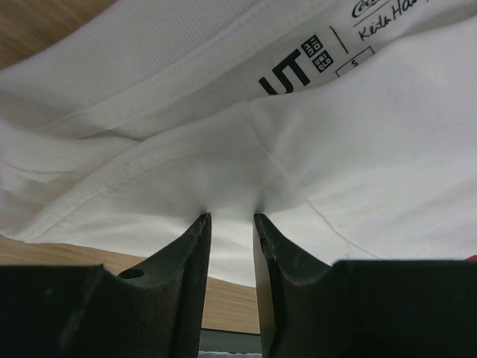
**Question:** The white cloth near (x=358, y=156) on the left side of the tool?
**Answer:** no

